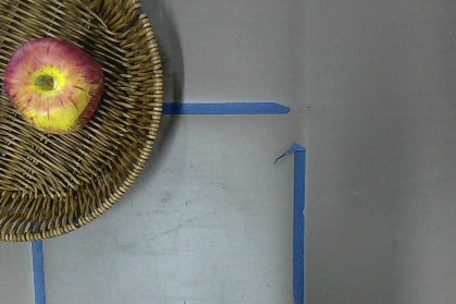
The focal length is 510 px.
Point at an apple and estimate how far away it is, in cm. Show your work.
Location: (53, 78)
Edge pixels: (28, 121), (77, 47)
Span in the image = sqrt((77 - 28)^2 + (121 - 47)^2) = 89 px
Real span: about 6.5 cm
Depth = focal length * real span / span in the image = 510 * 6.5 / 89 = 37.2 cm
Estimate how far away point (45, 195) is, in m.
0.439
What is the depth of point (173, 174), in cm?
44.5
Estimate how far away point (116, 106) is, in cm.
43.1
